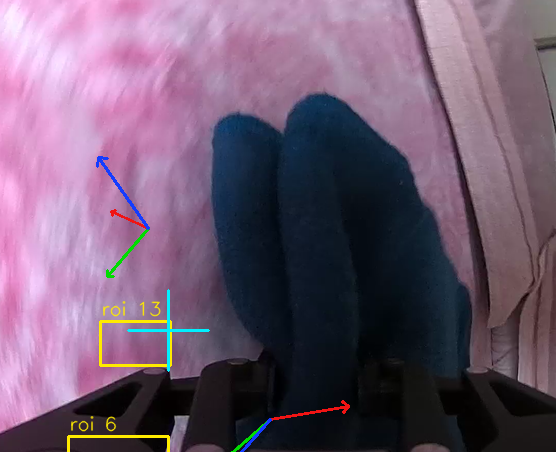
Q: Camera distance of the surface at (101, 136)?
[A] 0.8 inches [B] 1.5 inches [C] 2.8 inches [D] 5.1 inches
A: [D]
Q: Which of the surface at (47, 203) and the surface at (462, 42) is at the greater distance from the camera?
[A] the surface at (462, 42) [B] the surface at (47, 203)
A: [A]
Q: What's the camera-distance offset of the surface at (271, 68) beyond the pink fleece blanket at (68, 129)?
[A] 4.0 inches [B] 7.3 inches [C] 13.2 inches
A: [A]
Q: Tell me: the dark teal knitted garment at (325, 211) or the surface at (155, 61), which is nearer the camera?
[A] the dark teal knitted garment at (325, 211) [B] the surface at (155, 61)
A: [A]
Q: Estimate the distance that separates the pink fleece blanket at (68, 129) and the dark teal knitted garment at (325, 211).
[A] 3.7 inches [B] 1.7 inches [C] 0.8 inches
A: [A]
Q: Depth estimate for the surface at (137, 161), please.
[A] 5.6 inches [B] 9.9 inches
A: [A]
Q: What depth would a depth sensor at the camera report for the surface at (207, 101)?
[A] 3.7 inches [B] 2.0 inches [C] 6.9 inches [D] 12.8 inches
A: [C]
